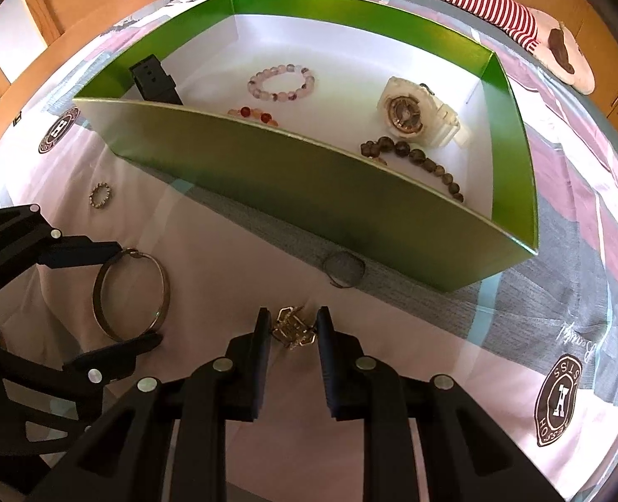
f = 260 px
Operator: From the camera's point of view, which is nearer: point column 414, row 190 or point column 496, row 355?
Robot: Point column 414, row 190
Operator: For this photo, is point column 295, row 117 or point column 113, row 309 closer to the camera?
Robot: Point column 113, row 309
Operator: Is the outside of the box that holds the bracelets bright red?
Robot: No, the outside of that box is a shiny green.
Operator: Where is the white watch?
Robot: The white watch is in the green box, next to a dark beaded bracelet.
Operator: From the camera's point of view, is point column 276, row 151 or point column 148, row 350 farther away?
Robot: Point column 148, row 350
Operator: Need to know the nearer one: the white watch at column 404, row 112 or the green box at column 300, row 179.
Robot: The green box
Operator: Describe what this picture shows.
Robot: A black gripper is at a small gold-coloured ring on a patterned cloth, with other rings nearby and a green box holding beaded bracelets and a watch behind it.
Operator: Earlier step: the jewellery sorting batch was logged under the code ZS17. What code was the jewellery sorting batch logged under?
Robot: ZS17
